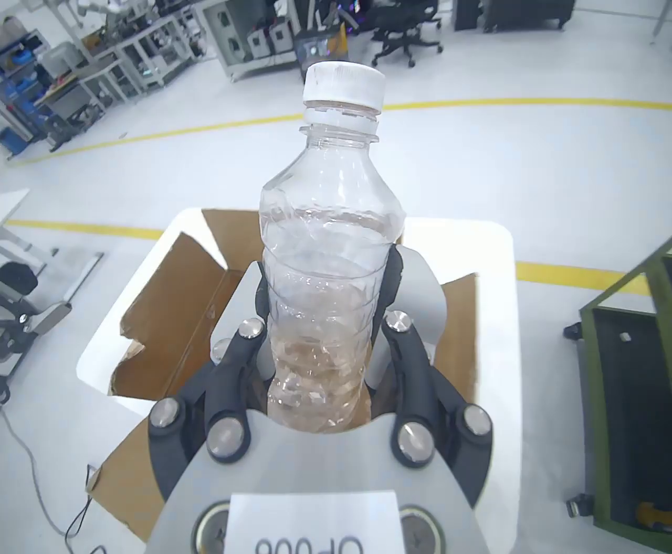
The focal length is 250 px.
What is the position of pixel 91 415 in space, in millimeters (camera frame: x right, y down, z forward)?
(-1203, 747, 1224)

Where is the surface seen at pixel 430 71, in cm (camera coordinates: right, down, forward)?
(95.8, -182.0, 219.5)

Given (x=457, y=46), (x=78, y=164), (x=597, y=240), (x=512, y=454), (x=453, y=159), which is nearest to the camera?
(x=512, y=454)

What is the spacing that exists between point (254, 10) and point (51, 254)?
342.8 cm

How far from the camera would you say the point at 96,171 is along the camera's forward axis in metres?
2.79

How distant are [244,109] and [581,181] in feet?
9.68

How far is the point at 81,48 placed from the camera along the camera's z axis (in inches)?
135.91

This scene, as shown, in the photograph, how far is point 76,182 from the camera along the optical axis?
278.8 cm

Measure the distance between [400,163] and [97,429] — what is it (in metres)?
2.25

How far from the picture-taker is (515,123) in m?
1.61

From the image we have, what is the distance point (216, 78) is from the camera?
11.419 ft

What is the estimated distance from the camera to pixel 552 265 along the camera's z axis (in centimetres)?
105.7

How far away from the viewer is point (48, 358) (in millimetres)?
1488

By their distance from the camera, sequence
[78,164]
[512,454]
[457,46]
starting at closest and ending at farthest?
[512,454], [457,46], [78,164]

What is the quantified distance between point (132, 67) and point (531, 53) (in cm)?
537.6

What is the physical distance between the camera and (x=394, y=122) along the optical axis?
1.91 m

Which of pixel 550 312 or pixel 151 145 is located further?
pixel 151 145

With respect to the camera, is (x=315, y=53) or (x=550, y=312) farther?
(x=315, y=53)

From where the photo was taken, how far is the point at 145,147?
280.2cm

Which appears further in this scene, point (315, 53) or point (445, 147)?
point (315, 53)

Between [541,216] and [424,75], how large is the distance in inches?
71.17

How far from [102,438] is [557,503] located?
1865 millimetres

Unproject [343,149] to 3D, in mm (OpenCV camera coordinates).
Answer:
(7, -48, 100)
